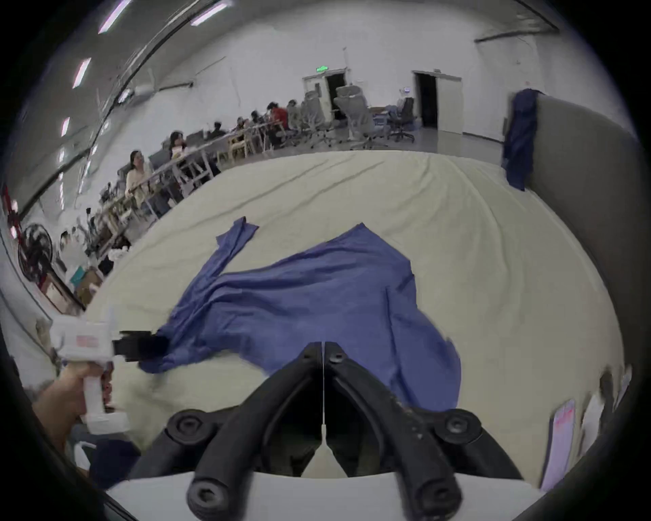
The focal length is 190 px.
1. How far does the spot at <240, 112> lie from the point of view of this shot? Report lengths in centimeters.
Roughly 554.5 cm
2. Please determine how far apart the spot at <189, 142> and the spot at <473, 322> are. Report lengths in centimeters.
Roughly 287.3 cm
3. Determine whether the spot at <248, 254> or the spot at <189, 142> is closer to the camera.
The spot at <248, 254>
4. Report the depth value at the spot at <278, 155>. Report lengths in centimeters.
Roughly 361.9 cm
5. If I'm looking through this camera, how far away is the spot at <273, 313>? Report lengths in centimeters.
Roughly 30.6 cm
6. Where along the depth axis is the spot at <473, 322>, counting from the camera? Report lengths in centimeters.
Roughly 23.6 cm
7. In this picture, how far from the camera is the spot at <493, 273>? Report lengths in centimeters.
Roughly 28.8 cm
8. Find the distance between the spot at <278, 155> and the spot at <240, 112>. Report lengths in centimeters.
Roughly 466.2 cm
